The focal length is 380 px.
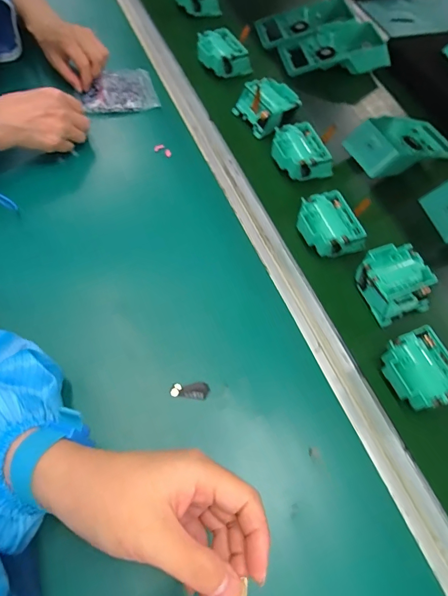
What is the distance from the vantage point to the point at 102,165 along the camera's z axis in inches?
20.42

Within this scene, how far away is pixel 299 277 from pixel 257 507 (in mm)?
296

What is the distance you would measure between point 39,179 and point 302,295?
368 mm

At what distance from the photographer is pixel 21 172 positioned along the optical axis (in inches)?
19.44

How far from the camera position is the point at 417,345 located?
40.0 cm

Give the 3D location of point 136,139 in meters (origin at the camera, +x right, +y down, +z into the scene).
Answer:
(-0.125, -0.226, 0.543)

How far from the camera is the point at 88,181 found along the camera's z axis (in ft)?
1.652

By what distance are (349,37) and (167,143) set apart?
44.7 centimetres

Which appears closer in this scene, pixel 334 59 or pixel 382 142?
pixel 382 142

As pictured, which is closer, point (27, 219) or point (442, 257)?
point (27, 219)

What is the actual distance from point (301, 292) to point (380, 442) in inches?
7.18

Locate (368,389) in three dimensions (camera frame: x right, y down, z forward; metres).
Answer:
(0.154, 0.098, 0.406)

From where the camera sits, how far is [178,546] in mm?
210

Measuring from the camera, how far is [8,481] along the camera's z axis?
25.4cm

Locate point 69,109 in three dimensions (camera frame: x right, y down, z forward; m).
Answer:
(-0.194, -0.237, 0.478)

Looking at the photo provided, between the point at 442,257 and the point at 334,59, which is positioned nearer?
the point at 442,257

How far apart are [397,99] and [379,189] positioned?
252 mm

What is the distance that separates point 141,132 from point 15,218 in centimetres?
21.6

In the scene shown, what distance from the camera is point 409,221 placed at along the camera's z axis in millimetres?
578

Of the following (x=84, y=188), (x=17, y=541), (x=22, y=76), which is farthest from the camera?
(x=22, y=76)

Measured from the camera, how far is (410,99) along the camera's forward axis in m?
0.703

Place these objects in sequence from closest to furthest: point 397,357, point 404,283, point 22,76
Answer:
point 397,357 → point 404,283 → point 22,76

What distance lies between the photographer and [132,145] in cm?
54.0
